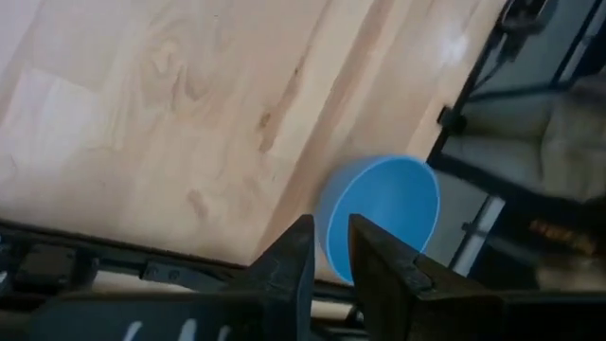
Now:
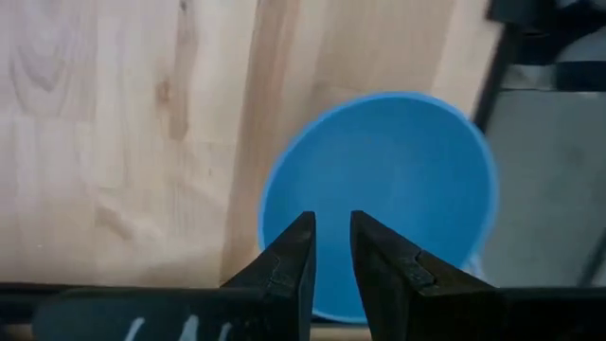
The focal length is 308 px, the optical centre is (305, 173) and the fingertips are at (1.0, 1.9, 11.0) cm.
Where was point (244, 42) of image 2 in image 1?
[320, 102]
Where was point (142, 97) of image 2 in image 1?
[251, 119]
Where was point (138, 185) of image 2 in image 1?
[224, 178]
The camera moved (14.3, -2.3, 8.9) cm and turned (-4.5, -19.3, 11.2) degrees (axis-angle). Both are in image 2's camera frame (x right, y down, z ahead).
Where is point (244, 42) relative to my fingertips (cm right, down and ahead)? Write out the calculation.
Match in image 1: (320, 102)
Lens distortion: small
Without the rotation = (320, 102) rotated by (4.5, 19.3, -11.2) degrees = (412, 57)
Parallax in x = 412 − 244 = 168 px
Pixels from centre = 412 − 305 = 107 px
Depth = (focal length × move right − pixels from centre × move ahead) / parallax = (308 × 14.3 − 107 × 8.9) / 168 = (4404.4 − 952.3) / 168 = 3452.1 / 168 = 20.5 cm
Right of the camera = (x − centre x) × depth / focal length = (244 − 305) × 20.5 / 308 = -4.1 cm
Down from the camera = (y − centre y) × depth / focal length = (42 − 173) × 20.5 / 308 = -8.7 cm
From the fingertips = (right, down, depth) − fingertips = (-4.1, -8.7, 20.5) − (1.0, 1.9, 11.0) = (-5.1, -10.6, 9.5) cm
Is that point where the fingertips would close? no
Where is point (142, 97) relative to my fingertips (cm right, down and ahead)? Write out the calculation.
Match in image 1: (251, 119)
Lens distortion: small
Without the rotation = (251, 119) rotated by (4.5, 19.3, -11.2) degrees = (343, 96)
Parallax in x = 343 − 142 = 201 px
Pixels from centre = 343 − 305 = 38 px
Depth = (focal length × move right − pixels from centre × move ahead) / parallax = (308 × 14.3 − 38 × 8.9) / 201 = (4404.4 − 338.2) / 201 = 4066.2 / 201 = 20.2 cm
Right of the camera ≈ -10.8 cm
Down from the camera ≈ -5.1 cm
From the fingertips = (right, down, depth) − fingertips = (-10.8, -5.1, 20.2) − (1.0, 1.9, 11.0) = (-11.8, -7.0, 9.2) cm
Is that point where the fingertips would close? no
